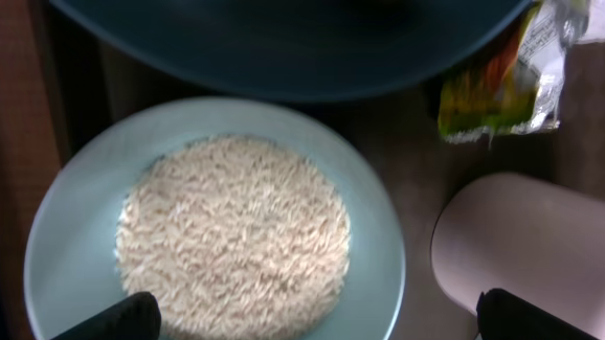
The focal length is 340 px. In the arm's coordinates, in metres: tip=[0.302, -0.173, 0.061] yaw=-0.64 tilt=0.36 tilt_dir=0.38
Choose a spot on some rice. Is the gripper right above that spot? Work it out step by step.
Rice: at (234, 225)
Where the gripper would land: (294, 251)
Gap right in the image ≈ -0.025 m
Gap up in the image ≈ 0.011 m
Image right, in the arm's axes = (cos(yaw), sin(yaw)) = (cos(-0.64), sin(-0.64)) = (0.802, -0.597)
Image up, in the arm's axes = (-sin(yaw), cos(yaw)) = (0.597, 0.802)
Move = gap right × image right + gap up × image up = -0.025 × (0.802, -0.597) + 0.011 × (0.597, 0.802) = (-0.013, 0.024) m
Target = tip + move = (0.302, -0.173) + (-0.013, 0.024) = (0.289, -0.149) m
Length of the move = √((-0.013)² + 0.024²) = 0.027 m
Lined up (within 0.02 m)? 0.027 ≥ 0.02, so no
